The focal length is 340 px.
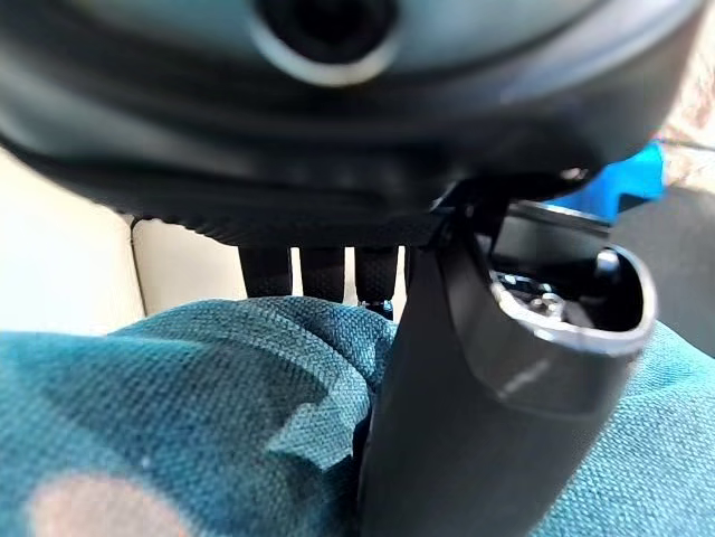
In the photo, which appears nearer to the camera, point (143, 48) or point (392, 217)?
point (143, 48)

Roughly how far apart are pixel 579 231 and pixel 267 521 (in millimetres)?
88

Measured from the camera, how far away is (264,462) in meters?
0.08

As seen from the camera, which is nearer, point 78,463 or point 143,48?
point 143,48

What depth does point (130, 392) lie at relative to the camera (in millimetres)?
73

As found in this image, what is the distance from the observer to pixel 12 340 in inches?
2.89

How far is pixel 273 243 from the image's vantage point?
7.9cm

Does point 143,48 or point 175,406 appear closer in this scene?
point 143,48

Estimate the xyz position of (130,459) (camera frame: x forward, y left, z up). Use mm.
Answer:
(68, 49, -36)

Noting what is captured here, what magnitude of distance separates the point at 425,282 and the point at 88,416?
0.07 meters

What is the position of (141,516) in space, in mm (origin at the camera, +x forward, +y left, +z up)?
(63, 44, -44)

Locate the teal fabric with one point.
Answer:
(168, 392)

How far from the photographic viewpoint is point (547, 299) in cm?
6.1

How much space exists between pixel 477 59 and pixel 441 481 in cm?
6.9

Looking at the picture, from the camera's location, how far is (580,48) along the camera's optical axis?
1.65 inches

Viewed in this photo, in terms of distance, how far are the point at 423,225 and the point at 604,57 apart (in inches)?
1.54

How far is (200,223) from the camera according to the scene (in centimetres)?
7.1

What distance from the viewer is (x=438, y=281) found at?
62 mm
